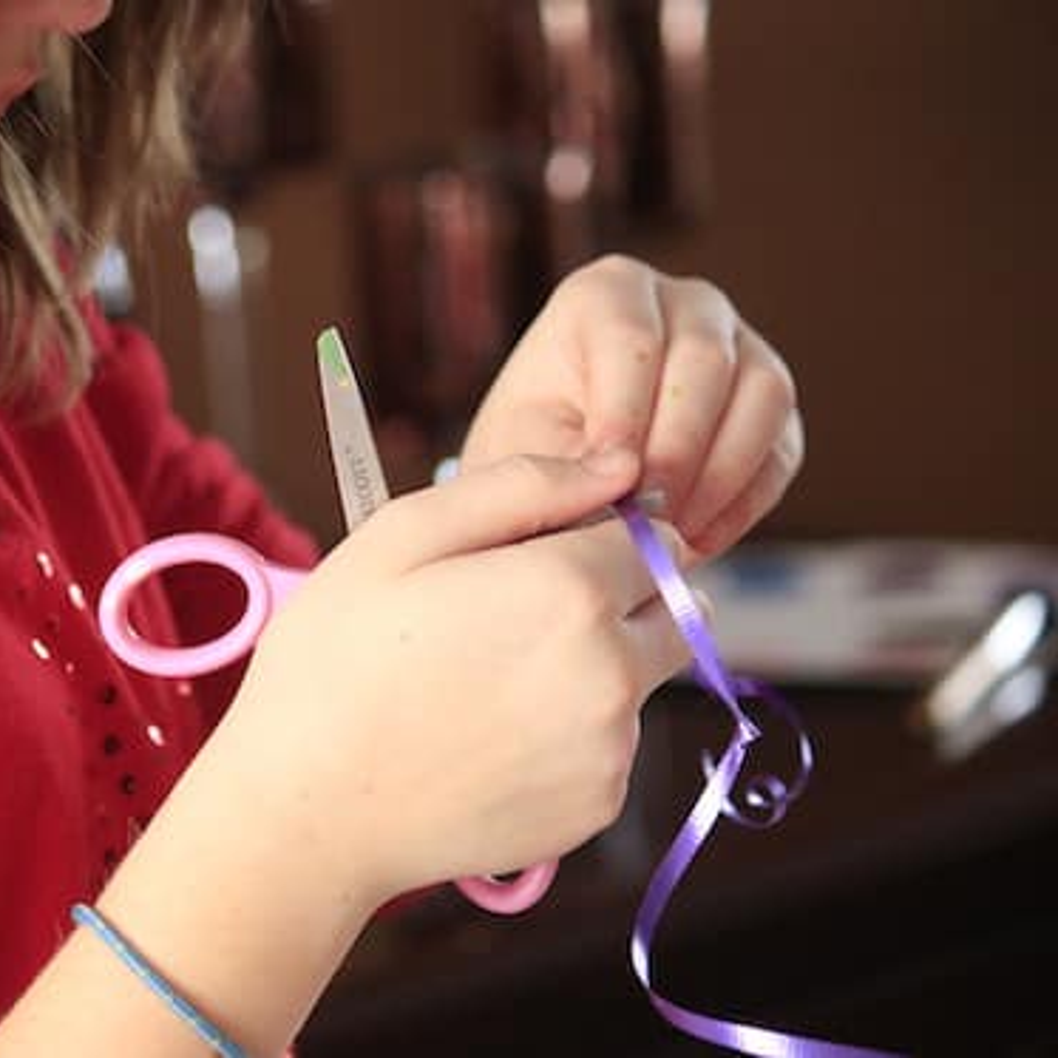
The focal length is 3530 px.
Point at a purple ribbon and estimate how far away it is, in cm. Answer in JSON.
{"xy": [713, 806], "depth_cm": 78.7}
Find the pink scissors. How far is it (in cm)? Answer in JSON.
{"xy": [282, 580], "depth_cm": 82.0}
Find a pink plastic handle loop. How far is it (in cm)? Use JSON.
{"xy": [171, 557], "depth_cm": 78.8}
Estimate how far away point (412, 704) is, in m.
0.770
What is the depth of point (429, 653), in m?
0.766
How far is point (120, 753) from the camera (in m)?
0.918
